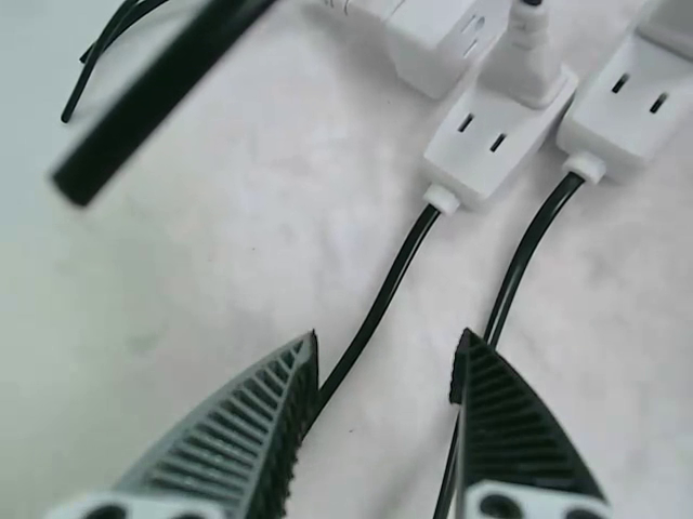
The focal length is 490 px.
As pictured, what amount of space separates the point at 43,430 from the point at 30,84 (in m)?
0.14

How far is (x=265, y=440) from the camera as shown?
0.09 meters

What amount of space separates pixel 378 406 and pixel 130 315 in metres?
0.09

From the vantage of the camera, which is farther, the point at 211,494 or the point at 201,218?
the point at 201,218

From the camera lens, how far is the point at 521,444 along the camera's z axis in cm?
9.3

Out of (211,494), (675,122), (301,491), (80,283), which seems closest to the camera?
(211,494)

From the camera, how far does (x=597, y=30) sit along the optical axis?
0.15 meters

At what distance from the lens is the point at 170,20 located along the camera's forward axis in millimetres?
190

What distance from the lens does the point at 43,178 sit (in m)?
0.19

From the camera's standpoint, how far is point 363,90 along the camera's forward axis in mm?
166

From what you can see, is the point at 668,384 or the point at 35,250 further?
the point at 35,250

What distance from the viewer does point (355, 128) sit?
6.50 inches

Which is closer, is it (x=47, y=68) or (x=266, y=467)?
(x=266, y=467)

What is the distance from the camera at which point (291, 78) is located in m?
0.17

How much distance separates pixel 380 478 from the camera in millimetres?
148

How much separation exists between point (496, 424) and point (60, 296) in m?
0.16

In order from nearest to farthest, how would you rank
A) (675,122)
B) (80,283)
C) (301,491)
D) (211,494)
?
(211,494) → (675,122) → (301,491) → (80,283)

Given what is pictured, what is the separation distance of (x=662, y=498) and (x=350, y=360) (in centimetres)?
9.1

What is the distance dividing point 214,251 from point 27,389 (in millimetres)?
88

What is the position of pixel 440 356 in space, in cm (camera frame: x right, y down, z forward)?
(3.2, 3.1, 14.8)

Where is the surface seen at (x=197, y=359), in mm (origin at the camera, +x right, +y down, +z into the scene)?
(-47, 36, 167)

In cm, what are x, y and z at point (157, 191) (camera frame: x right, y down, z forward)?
(-6.5, -2.3, 18.0)
